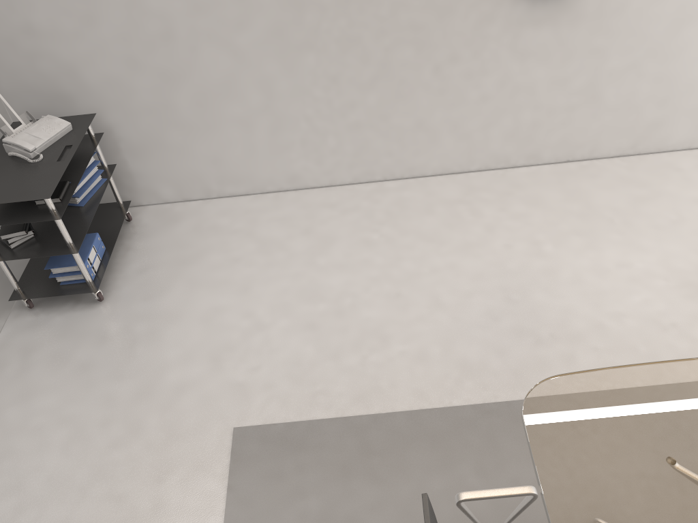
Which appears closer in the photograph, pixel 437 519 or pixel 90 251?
pixel 437 519

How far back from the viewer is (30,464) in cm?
306

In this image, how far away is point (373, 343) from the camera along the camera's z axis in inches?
136

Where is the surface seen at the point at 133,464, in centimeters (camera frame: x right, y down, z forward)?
(-107, 101, 300)

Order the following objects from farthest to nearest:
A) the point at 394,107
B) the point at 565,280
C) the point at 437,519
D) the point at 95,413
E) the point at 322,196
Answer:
the point at 322,196 > the point at 394,107 > the point at 565,280 > the point at 95,413 > the point at 437,519

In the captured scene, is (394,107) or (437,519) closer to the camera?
(437,519)

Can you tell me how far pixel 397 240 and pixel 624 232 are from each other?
1.50 m

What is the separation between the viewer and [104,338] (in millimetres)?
3666

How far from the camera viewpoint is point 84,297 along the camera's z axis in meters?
3.96

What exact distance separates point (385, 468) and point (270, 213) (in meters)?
2.23

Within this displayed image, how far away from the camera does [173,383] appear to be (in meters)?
3.36

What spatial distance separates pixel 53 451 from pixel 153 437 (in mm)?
516

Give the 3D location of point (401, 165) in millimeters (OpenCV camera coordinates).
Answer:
(401, -728, 4593)

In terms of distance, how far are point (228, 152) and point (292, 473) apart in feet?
8.08

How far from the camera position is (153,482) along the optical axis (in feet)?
9.59

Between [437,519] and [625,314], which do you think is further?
[625,314]

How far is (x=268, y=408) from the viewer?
318cm

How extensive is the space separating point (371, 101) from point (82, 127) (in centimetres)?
192

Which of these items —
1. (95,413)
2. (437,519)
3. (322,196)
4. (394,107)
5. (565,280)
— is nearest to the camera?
(437,519)

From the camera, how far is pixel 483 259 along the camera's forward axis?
3.91 m

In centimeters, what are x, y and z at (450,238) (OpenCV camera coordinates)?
(68, -15, 409)

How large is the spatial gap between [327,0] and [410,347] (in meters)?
2.20

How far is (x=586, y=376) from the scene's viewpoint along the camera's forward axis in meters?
2.29
